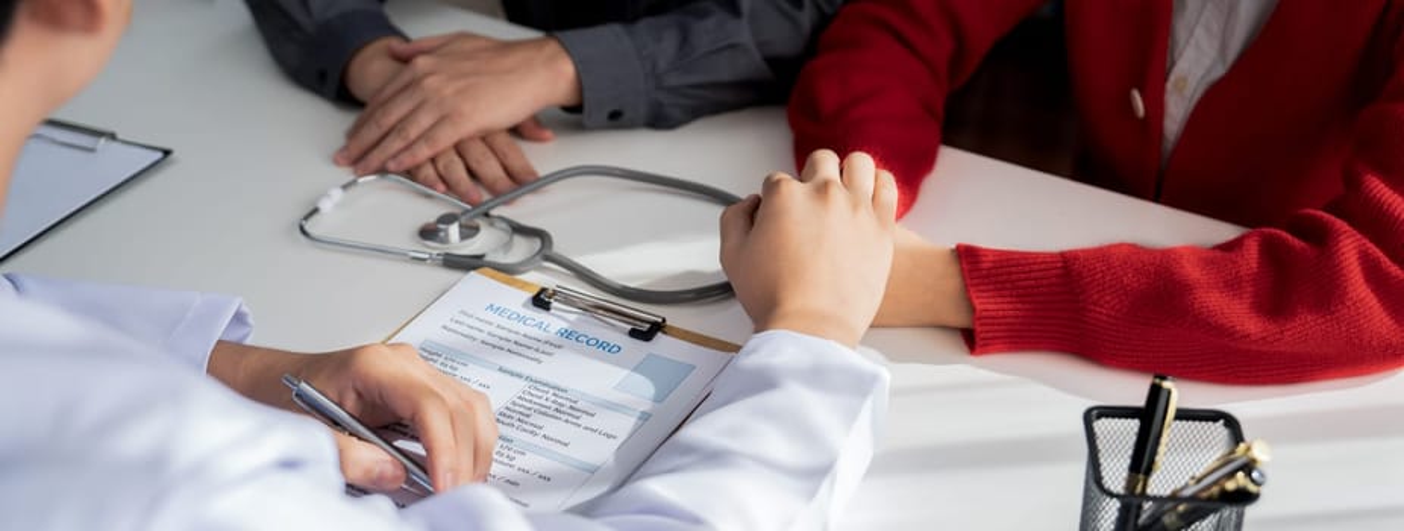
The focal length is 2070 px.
**What's the biggest dimension of the metal clipboard clip @ (602, 310)?**
0.09 m

**Estimate the distance that separates the silver pen @ (351, 425) and the metal clipboard clip @ (602, 310).**
0.25 m

**For this image, determine the depth of the silver pen @ (351, 425).**
1.29 m

**Determine the physical width of the silver pen @ (351, 425).**
0.01 m

